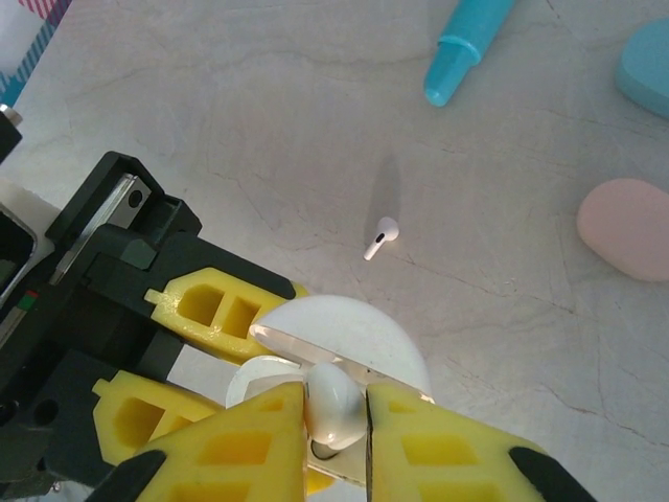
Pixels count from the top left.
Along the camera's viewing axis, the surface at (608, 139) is 10 inches out.
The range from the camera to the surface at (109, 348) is 5 inches.
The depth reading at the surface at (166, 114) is 16 inches.
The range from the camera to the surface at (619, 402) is 9 inches.
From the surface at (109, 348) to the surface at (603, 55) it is 12 inches.
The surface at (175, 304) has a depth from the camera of 4 inches.
